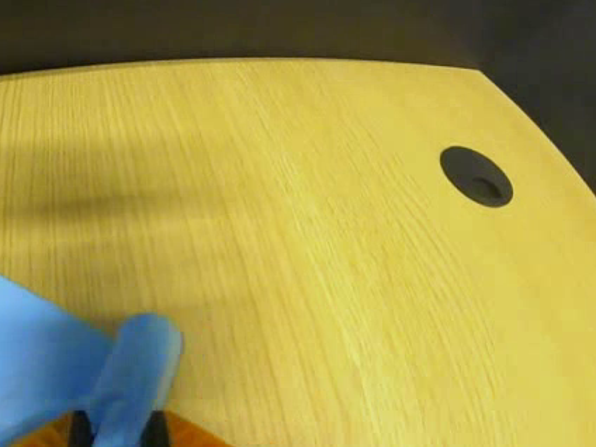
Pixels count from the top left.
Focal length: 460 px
Estimate how far from the lens the point at (420, 402) is. Answer in cm.
17.9
Nearer to camera: the point at (151, 96), or the point at (68, 276)?
point at (68, 276)
Checking: how far is the point at (108, 38) from my camera right now? Answer in cm.
25.9
Find the distance between the point at (106, 13) and the camera. Answer in cm.
23.9
